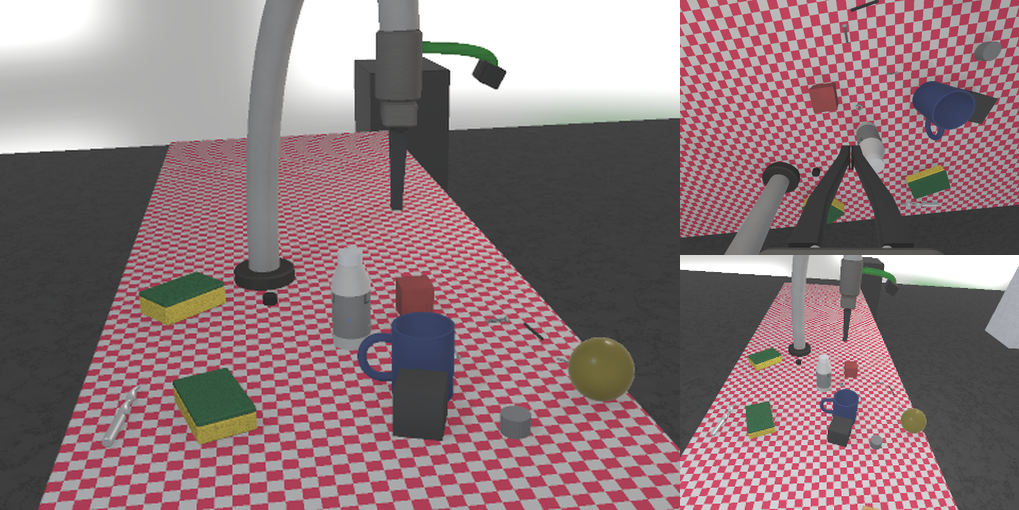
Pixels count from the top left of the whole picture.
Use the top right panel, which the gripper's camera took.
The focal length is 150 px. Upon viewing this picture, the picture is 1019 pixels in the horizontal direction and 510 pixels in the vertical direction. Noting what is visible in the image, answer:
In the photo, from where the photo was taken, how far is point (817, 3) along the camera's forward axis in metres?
0.242

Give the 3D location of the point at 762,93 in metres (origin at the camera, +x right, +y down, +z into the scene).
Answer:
(-0.175, -0.068, 0.304)

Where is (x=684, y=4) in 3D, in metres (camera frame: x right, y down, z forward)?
(-0.262, -0.194, 0.242)

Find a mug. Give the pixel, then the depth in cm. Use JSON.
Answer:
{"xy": [946, 109], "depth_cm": 29.5}

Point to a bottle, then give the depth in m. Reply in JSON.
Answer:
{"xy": [871, 145], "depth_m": 0.253}

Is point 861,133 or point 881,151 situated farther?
point 861,133

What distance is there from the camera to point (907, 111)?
12.74 inches

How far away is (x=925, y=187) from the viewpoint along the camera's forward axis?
0.385 meters

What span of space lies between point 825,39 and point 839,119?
0.154 metres

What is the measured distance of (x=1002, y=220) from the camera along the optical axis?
1.565 meters

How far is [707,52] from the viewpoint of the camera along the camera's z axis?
0.890 feet

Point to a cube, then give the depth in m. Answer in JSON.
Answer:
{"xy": [824, 97], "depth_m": 0.265}

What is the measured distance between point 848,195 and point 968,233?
6.684 ft

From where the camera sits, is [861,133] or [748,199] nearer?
[861,133]

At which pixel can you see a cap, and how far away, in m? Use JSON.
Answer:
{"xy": [816, 172], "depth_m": 0.378}

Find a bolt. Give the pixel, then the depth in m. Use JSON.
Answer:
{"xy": [845, 32], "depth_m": 0.255}

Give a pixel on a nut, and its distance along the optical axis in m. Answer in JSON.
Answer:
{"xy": [857, 105], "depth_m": 0.310}

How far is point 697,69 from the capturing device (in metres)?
0.283

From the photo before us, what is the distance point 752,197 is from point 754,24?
1.405ft

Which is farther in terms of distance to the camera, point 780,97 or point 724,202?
point 724,202

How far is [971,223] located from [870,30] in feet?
7.063

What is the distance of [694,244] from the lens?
1.685m

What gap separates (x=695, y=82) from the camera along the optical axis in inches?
11.54
